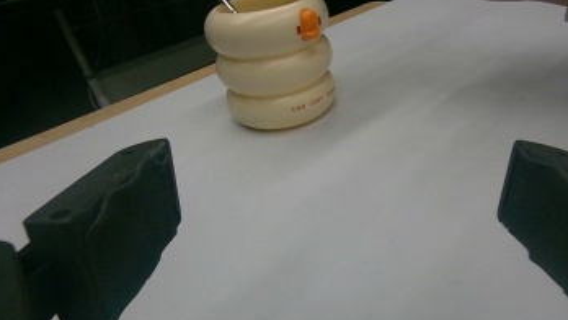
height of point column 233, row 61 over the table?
0.067 m

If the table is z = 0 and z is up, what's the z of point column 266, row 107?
0.028 m

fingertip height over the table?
0.078 m

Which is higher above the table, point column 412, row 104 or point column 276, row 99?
point column 276, row 99

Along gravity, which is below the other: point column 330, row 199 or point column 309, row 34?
point column 330, row 199

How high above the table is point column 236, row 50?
0.077 m

